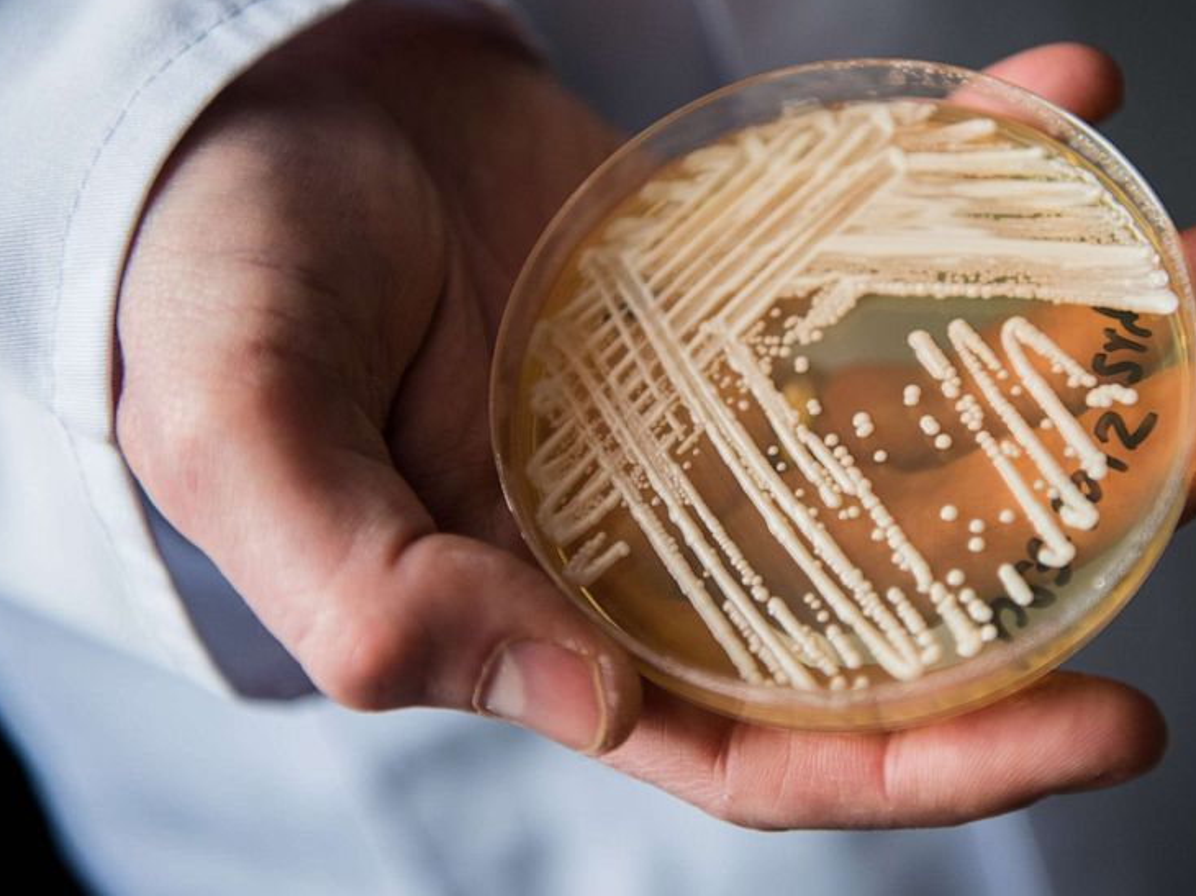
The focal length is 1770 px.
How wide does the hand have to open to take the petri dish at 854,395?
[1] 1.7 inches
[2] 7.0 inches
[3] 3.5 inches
[3]
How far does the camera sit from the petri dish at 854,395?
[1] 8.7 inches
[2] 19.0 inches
[1]
